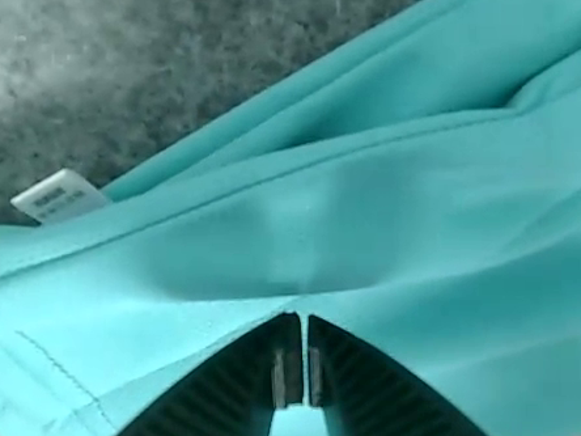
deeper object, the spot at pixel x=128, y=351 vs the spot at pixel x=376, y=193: the spot at pixel x=128, y=351
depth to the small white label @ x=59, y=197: 13 cm
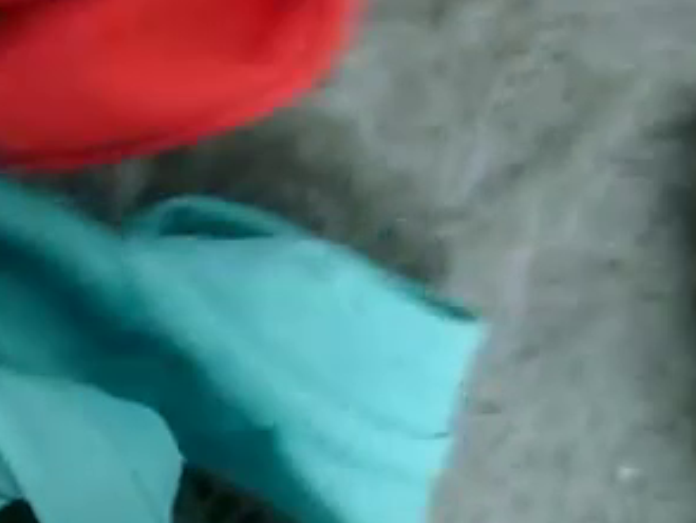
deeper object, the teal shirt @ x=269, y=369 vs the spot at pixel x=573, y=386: the spot at pixel x=573, y=386
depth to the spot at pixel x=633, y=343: 19 cm
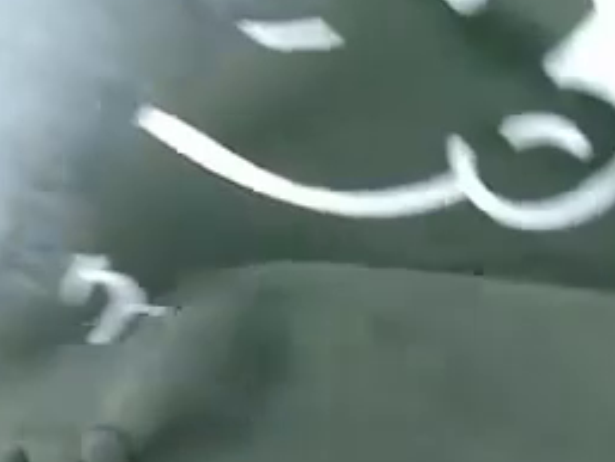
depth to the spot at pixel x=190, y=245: 19 cm
